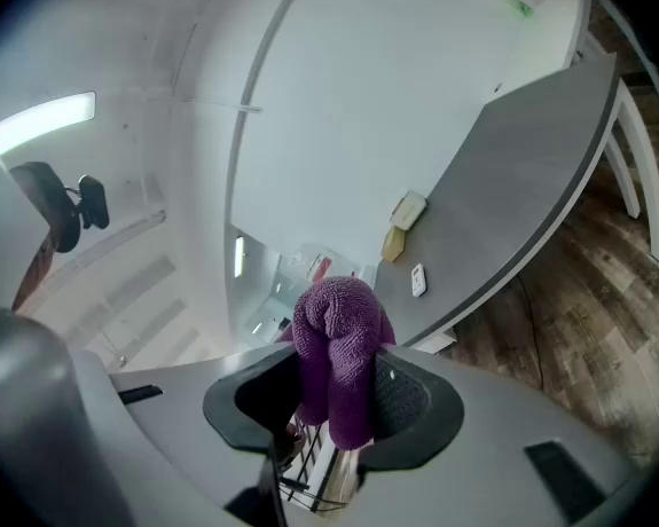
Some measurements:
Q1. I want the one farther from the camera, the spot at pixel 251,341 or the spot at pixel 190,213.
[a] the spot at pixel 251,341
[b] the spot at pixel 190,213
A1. [a] the spot at pixel 251,341

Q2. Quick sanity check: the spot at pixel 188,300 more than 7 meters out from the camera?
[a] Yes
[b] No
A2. [b] No

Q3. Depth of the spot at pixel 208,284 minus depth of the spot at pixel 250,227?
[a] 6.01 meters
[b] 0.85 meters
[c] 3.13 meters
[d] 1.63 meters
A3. [b] 0.85 meters

